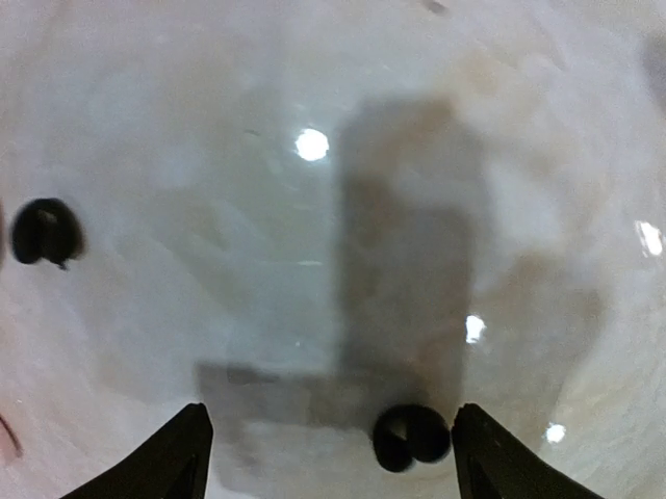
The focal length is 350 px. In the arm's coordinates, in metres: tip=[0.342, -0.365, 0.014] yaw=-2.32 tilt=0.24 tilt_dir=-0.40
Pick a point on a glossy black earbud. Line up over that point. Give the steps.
Glossy black earbud: pixel (411, 437)
Going straight down, the gripper lands at: (334, 403)
Gap right in the picture ≈ 0.024 m
Gap up in the picture ≈ -0.009 m
Picture right, in the arm's axes = (cos(yaw), sin(yaw)) = (cos(-2.32), sin(-2.32)) = (-0.681, -0.732)
Picture up, in the arm's axes = (-sin(yaw), cos(yaw)) = (0.732, -0.681)
Move = gap right * picture right + gap up * picture up = 0.024 * (-0.681, -0.732) + (-0.009) * (0.732, -0.681) = (-0.023, -0.011) m
Target = tip + move = (0.342, -0.365) + (-0.023, -0.011) = (0.319, -0.376) m
Length of the move = sqrt((-0.023)^2 + (-0.011)^2) = 0.025 m
Lined up before moving (within 0.02 m)? 0.025 >= 0.02, so no
